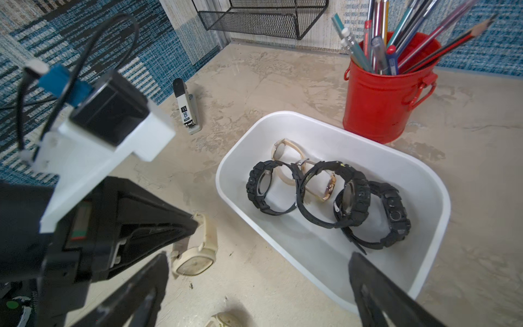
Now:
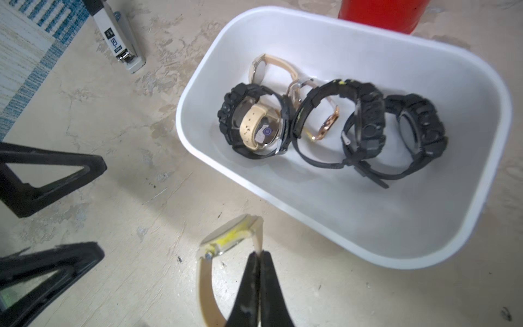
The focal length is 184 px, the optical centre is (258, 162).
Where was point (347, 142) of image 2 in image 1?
[337, 210]
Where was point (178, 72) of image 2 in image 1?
[222, 139]
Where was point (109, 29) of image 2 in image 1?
[184, 107]
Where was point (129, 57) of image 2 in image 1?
[192, 124]
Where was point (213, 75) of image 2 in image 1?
[247, 147]
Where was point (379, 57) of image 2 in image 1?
[363, 154]
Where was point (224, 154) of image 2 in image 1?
[245, 206]
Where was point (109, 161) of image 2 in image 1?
[158, 194]
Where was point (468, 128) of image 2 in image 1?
[427, 216]
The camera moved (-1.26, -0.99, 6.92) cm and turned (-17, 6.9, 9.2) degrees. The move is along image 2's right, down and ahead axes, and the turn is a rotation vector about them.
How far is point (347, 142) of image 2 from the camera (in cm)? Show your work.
In image 1: (337, 210)
Lens distortion: small
Corrected for the turn = (337, 210) rotated by (17, -6.9, -9.2) degrees = (312, 143)
Parallax in x = 312 - 347 = -35 px
Pixels from centre = 312 - 258 = 54 px
Depth = (focal length × move right - pixels from centre × move ahead) / parallax = (184 × (-1.26) - 54 × 6.92) / (-35) = (-231.84 - 373.68) / (-35) = -605.52 / (-35) = 17.3 cm
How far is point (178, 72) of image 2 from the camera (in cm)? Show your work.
In image 1: (222, 139)
Lens distortion: small, but non-square pixels can throw off triangulation
Depth ≈ 29.3 cm
